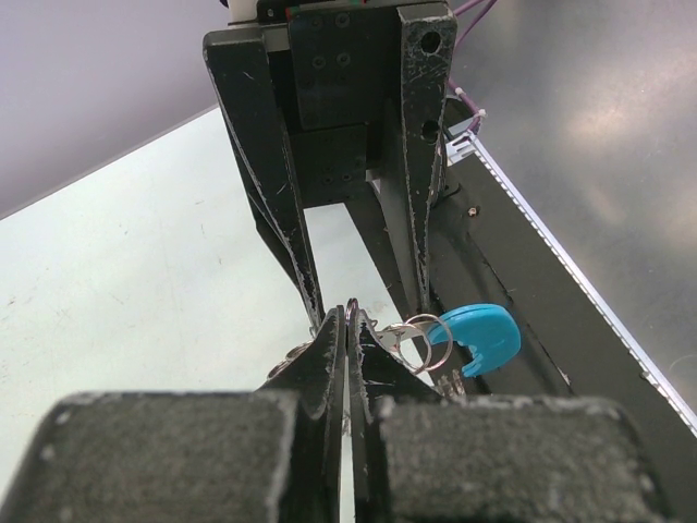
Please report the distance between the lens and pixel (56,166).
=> 27.2 in
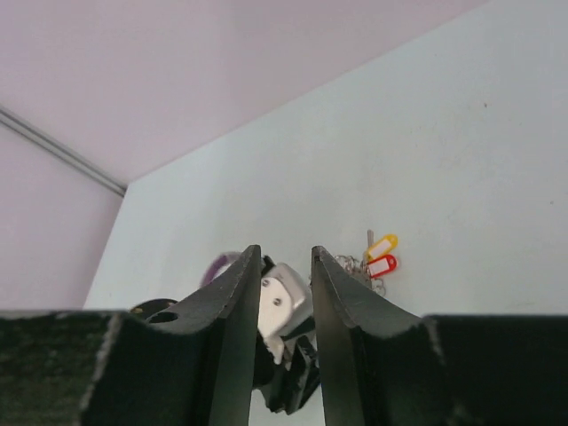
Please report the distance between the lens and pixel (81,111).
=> 32.9 in
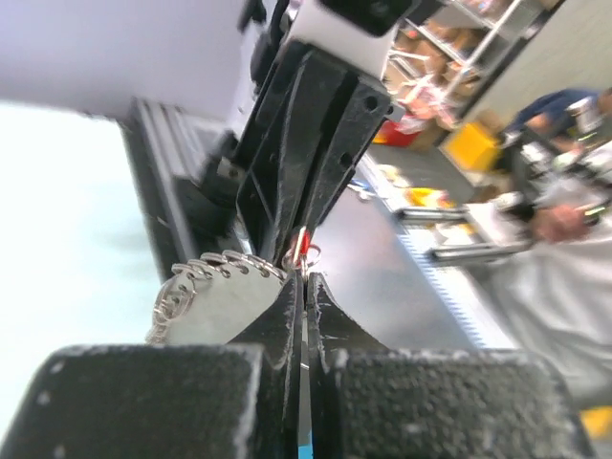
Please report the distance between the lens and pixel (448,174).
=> 145.1 in
